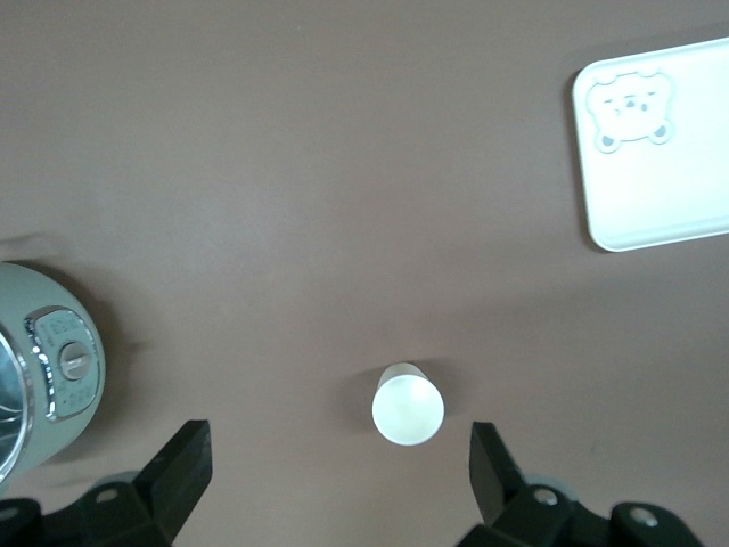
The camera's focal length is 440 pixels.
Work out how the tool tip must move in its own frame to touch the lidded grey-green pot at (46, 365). 31.4 cm to the left, then 4.9 cm down, then 27.2 cm forward
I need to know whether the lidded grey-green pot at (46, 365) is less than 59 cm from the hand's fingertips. yes
